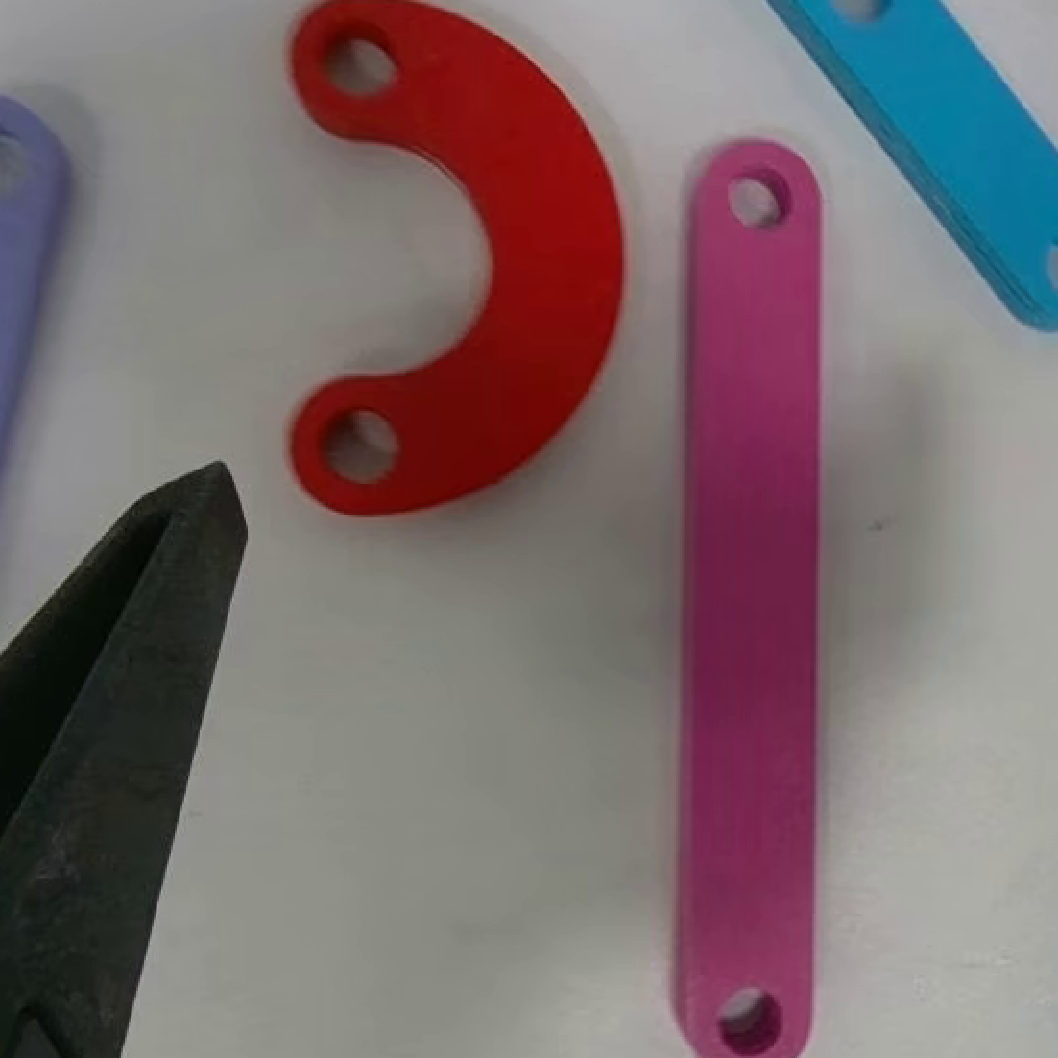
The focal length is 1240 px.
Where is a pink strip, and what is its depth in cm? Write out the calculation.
Location: (747, 619)
Endpoints: (682, 609), (818, 612)
Size in the image = sqrt((818 - 682)^2 + (612 - 609)^2) = 136 px
Actual size: about 1.9 cm
Distance from the camera = focal length * actual size / size in the image = 1240 * 1.9 / 136 = 17.3 cm
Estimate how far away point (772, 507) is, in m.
0.17
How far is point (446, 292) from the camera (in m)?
0.17
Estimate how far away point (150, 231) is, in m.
0.16
